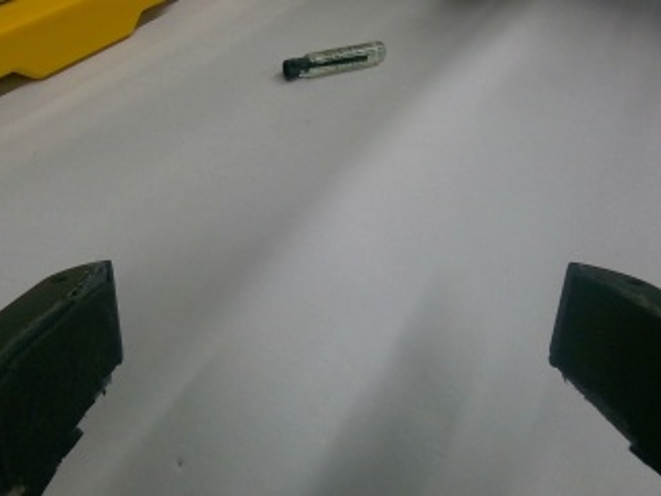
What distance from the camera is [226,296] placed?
0.449 ft

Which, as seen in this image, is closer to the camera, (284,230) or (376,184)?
(284,230)

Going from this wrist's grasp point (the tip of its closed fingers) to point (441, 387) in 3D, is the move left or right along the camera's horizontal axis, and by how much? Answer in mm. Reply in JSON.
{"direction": "right", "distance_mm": 32}

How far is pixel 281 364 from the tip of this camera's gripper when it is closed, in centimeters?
3.3

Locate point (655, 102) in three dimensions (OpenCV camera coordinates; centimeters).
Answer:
(16.9, -7.6, 24.7)

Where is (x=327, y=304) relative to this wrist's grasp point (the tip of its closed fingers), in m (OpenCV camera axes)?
(-0.002, 0.010, 0.028)

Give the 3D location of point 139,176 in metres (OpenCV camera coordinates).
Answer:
(-0.069, -0.026, 0.157)

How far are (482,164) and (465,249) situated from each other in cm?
4.8

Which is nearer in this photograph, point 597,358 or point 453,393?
point 597,358

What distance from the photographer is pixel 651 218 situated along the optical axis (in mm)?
194

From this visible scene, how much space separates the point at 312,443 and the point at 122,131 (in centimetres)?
13.2

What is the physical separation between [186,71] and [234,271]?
10.6 cm

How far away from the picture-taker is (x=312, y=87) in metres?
0.20

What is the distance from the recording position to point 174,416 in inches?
4.51

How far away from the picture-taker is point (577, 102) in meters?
0.23

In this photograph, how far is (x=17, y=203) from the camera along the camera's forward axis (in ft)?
0.46

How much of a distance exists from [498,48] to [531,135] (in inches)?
2.77

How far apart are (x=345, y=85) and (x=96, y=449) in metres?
0.17

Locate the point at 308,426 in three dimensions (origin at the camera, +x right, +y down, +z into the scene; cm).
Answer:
(-0.6, 4.8, 12.0)

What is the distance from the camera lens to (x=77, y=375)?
2.73 inches

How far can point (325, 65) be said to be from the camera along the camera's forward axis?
20.3cm

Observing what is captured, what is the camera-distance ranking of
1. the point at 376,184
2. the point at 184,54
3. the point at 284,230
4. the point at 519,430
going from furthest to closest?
the point at 184,54 → the point at 376,184 → the point at 284,230 → the point at 519,430

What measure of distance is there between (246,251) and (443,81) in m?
0.14

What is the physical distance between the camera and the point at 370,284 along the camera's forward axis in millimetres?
150

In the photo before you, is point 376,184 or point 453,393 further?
point 376,184

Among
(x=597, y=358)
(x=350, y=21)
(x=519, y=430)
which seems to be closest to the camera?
(x=597, y=358)

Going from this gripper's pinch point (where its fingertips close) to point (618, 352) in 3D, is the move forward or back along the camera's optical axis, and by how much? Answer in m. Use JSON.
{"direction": "back", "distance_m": 0.035}
